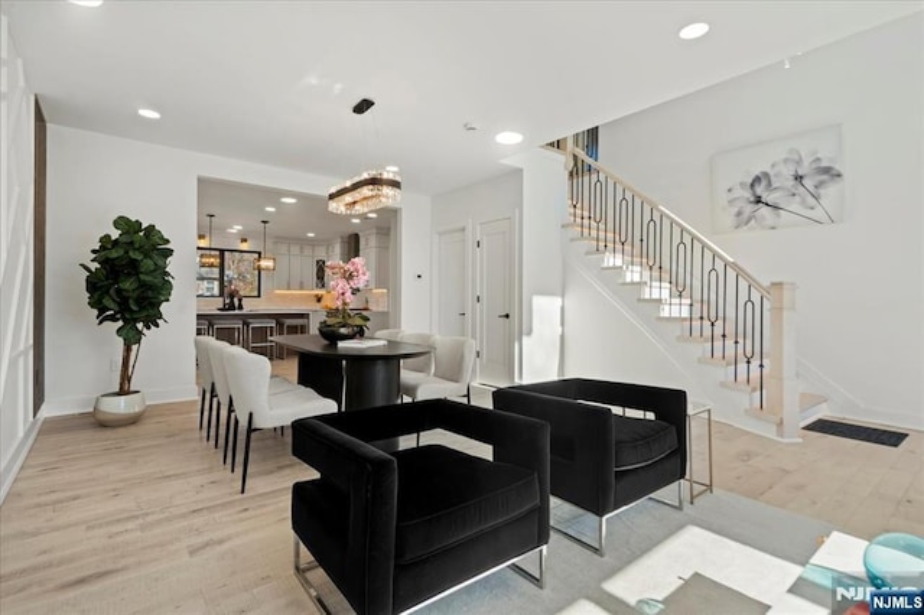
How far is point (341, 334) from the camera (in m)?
3.527
